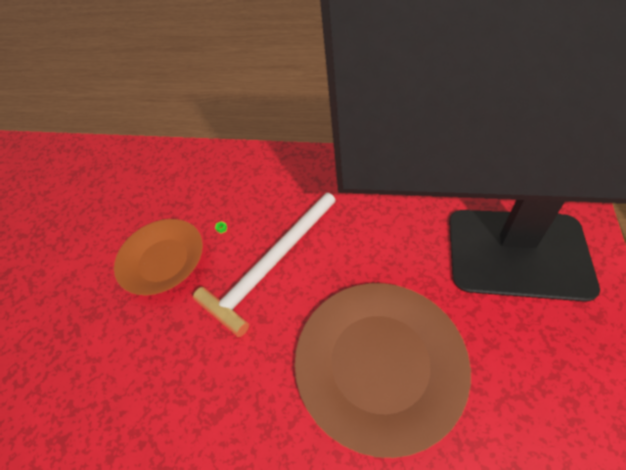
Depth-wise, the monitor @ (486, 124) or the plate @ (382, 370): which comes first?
The monitor.

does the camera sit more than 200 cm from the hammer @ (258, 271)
No.

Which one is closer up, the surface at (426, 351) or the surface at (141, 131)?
The surface at (426, 351).

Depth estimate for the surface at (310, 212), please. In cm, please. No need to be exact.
Around 74 cm.

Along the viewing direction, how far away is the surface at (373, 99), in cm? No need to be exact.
Around 46 cm.

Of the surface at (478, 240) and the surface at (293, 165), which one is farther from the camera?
The surface at (293, 165).

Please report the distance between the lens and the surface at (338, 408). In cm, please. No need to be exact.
Around 55 cm.

